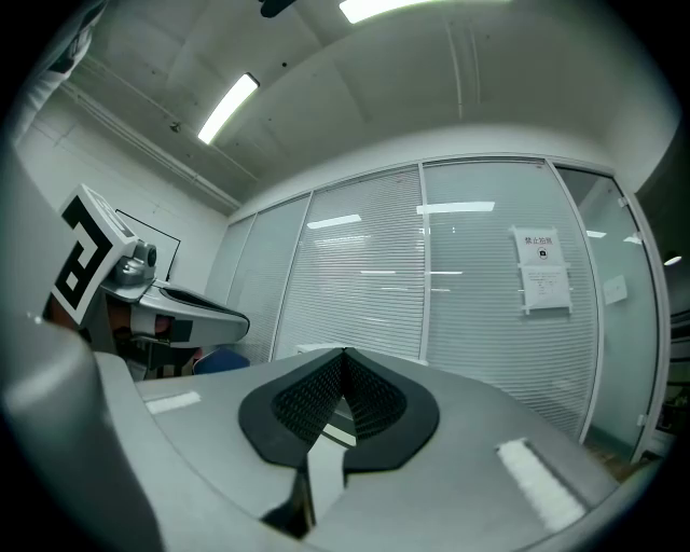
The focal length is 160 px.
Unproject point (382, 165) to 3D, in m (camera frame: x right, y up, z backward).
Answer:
(0.324, 0.930, -1.266)

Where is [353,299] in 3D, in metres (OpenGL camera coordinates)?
(0.048, -0.177, -1.008)

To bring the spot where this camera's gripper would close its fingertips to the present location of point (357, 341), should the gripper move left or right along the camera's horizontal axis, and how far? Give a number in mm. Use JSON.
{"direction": "right", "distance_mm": 77}

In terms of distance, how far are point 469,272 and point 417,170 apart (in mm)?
882

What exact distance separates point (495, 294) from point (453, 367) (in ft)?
1.359

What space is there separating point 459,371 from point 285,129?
3294mm

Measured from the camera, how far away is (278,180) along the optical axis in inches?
85.61

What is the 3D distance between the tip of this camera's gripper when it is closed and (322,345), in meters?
0.576

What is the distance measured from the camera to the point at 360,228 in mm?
1167

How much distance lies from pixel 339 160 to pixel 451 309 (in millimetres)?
1791

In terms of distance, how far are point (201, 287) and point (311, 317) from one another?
97.18 inches

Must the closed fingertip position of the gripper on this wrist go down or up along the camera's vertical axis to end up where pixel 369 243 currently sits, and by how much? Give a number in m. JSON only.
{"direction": "up", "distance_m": 0.244}

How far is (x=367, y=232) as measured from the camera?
3.698 feet

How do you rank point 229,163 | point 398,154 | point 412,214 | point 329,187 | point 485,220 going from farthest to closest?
1. point 229,163
2. point 329,187
3. point 398,154
4. point 412,214
5. point 485,220

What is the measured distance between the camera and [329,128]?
1.892m

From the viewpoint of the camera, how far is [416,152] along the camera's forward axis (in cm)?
114.0

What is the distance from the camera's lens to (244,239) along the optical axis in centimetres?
203.5

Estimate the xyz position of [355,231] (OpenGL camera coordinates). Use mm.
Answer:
(73, 295, -1180)

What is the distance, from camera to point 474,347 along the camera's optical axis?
0.615 meters

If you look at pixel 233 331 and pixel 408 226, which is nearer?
pixel 233 331

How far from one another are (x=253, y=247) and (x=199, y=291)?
1530mm

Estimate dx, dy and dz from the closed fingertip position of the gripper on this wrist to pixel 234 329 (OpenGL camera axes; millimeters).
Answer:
(-98, -2, -25)

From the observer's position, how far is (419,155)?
1114mm

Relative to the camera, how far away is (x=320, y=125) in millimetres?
1856

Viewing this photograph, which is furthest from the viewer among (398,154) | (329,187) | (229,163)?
(229,163)

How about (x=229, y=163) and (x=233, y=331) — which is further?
(x=229, y=163)

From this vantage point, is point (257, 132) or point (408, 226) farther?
point (257, 132)
